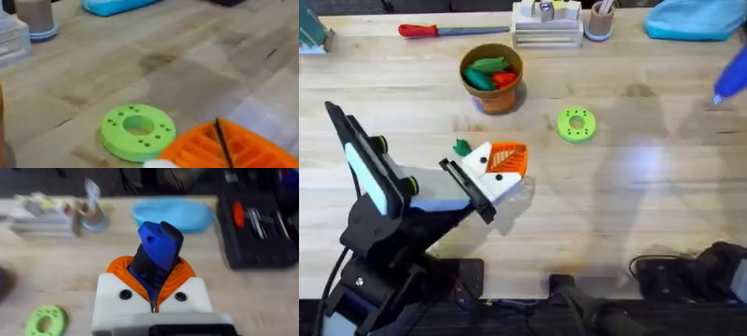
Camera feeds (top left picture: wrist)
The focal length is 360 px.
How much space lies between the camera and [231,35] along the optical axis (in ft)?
2.335

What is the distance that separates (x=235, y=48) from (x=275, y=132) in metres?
0.231

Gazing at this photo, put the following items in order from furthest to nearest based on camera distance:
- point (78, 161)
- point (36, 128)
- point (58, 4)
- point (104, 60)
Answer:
point (58, 4), point (104, 60), point (36, 128), point (78, 161)

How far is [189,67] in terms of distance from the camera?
0.586m

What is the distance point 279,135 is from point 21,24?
0.395 metres

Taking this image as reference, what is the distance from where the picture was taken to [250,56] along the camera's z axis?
64.3 centimetres

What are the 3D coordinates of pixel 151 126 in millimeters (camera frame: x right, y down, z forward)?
(3, 50, 424)

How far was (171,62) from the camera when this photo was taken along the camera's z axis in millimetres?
592

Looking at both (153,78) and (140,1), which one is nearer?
(153,78)

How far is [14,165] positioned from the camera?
366 millimetres

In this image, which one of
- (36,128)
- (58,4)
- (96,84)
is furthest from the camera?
(58,4)

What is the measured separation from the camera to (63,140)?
0.408 m

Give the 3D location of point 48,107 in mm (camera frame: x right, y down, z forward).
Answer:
(-131, 30, 455)

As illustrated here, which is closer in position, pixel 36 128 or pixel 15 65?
pixel 36 128

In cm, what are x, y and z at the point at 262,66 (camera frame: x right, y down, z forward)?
(18.7, -2.8, 61.6)

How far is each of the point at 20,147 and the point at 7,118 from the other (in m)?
0.058

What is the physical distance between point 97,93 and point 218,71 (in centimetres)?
20.7

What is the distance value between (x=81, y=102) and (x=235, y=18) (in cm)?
44.2

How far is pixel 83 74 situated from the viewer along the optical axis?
53.3 centimetres

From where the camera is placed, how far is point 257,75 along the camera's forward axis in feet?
1.930

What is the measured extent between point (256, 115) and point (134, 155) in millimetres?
200

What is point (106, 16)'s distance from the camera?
0.721 m
